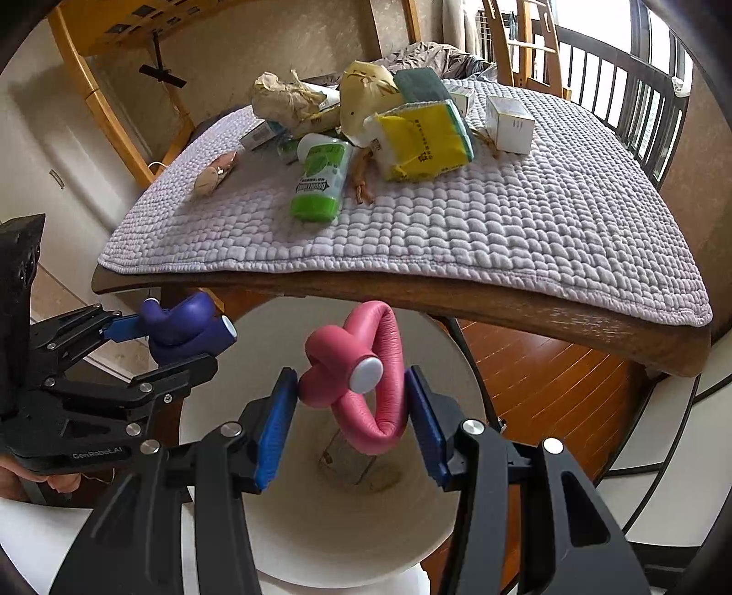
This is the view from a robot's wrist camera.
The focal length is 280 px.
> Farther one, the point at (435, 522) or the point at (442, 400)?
the point at (435, 522)
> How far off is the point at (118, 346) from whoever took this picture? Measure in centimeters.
98.4 centimeters
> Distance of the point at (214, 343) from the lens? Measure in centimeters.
15.4 centimeters
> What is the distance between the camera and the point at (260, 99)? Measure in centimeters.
18.9 centimeters
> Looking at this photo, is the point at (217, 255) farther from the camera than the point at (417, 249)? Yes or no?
yes
